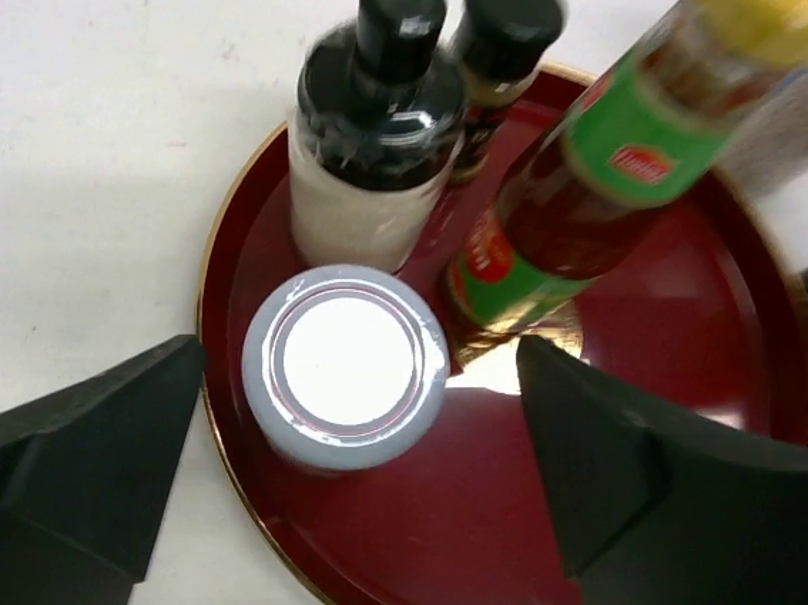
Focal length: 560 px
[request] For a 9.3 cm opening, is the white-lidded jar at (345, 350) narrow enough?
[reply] Yes
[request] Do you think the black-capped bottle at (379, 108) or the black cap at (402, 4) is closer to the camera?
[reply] That's the black cap.
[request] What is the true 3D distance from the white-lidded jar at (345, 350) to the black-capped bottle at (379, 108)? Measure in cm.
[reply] ~7.7 cm
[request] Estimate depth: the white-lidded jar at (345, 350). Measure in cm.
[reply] Depth: 16.5 cm.
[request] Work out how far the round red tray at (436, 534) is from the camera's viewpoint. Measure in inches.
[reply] Estimated at 9.4 in.
